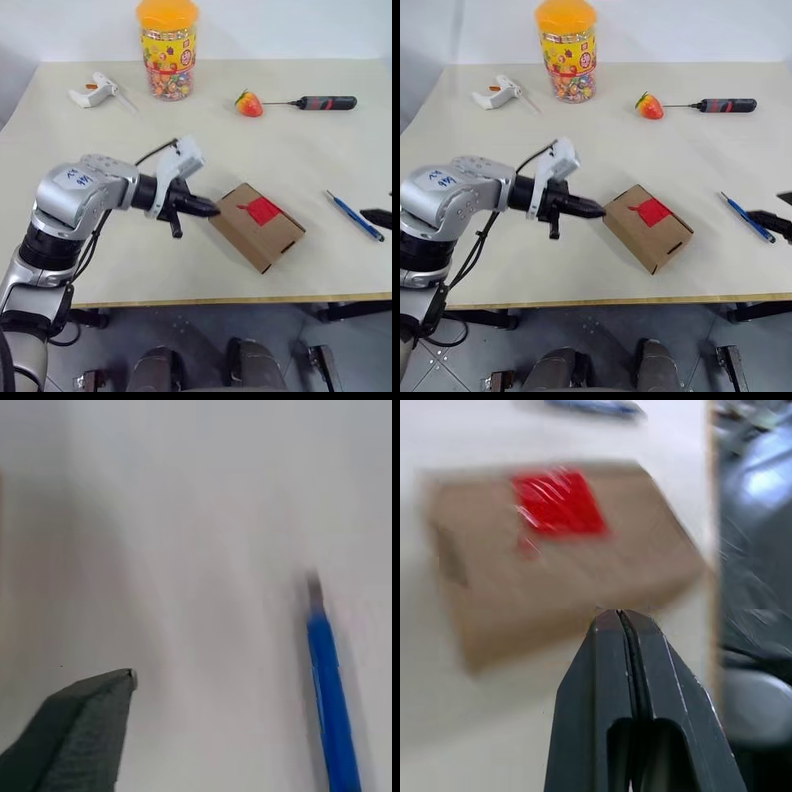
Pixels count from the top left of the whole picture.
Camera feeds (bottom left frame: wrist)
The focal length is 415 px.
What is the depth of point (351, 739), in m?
0.175
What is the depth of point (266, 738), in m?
0.189
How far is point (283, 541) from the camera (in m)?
0.235
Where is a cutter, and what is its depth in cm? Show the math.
Position in the image: (336, 738)
Opposite edges: (321, 735), (350, 730)
Apparent size = √((350 − 321)² + (735 − 730)²) = 29 px
Real size ≈ 1.3 cm
Depth = focal length × real size / apparent size = 415 × 1.3 / 29 = 18.6 cm
